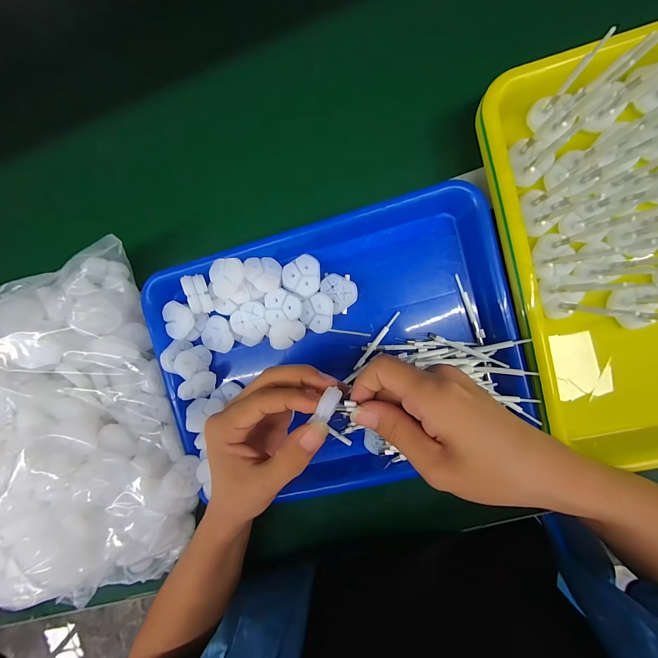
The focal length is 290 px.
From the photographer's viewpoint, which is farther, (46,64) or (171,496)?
(46,64)

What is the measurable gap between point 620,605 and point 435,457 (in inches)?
6.83

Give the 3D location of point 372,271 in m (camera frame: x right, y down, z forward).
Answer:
(0.043, -0.057, 0.281)

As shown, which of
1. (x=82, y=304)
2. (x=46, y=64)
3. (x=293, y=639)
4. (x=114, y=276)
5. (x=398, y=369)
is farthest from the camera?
(x=46, y=64)

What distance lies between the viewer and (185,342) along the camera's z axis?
294 millimetres

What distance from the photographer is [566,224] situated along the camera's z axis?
24.1cm

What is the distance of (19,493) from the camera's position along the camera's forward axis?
22.4 centimetres

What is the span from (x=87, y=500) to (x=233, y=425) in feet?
0.579

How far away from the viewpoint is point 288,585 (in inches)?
11.07

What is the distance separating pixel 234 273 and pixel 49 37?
0.453m

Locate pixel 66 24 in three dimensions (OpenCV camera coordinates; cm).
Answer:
(-35.0, -40.7, 38.1)

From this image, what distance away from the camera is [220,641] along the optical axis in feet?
0.763

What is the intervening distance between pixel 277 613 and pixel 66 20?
0.735 m

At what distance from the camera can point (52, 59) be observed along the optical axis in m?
0.382

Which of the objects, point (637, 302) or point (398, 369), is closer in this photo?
point (398, 369)

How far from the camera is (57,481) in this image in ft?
0.749

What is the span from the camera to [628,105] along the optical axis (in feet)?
0.756

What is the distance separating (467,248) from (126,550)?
1.395 feet

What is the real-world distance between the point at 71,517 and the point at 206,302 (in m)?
0.216

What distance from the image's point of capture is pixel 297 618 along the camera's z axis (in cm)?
23.9

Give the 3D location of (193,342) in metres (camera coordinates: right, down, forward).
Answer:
(-0.143, 0.014, 0.302)

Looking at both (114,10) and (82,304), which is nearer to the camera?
(82,304)

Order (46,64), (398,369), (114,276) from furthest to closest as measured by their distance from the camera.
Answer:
(46,64) > (114,276) > (398,369)
